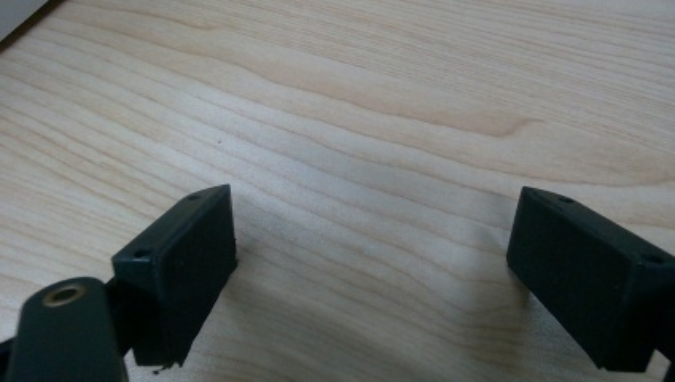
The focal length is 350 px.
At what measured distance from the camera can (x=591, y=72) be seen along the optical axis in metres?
0.13

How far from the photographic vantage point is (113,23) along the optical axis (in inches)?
5.92

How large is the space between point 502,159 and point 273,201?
0.08 meters

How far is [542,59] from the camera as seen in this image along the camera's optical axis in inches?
5.38

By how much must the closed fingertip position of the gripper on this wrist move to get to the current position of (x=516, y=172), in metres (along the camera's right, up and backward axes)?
(0.050, 0.015, -0.001)

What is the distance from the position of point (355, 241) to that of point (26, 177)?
11.2 cm

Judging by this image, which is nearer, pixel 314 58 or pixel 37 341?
pixel 37 341

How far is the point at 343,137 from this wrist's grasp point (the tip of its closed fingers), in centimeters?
2.9

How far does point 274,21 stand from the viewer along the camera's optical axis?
149 millimetres

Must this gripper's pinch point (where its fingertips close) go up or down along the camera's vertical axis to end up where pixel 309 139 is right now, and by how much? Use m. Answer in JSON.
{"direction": "up", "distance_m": 0.027}

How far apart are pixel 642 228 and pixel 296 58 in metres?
0.13

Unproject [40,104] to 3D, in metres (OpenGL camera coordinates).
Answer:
(-0.111, 0.033, -0.129)

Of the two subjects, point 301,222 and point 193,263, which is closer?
point 193,263

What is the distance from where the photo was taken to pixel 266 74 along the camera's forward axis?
5.32 inches

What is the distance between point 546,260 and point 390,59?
0.311 feet

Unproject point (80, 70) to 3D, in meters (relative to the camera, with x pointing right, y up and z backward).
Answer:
(-0.102, 0.049, -0.137)

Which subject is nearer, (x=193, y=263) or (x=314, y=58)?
(x=193, y=263)

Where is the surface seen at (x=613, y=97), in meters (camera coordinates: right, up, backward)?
(0.103, 0.035, -0.127)

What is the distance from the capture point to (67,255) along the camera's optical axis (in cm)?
10.2

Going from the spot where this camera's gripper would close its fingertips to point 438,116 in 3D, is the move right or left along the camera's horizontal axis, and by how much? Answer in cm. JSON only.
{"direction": "right", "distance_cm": 2.8}

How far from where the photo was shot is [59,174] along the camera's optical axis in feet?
0.38

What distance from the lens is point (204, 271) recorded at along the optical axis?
0.244 ft

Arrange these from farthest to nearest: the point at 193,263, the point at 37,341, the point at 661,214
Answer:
the point at 661,214, the point at 193,263, the point at 37,341

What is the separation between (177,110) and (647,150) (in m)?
0.17

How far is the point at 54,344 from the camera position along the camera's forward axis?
47 millimetres

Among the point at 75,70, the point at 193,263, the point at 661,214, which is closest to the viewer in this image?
the point at 193,263

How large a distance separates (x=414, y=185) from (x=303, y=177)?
36 mm
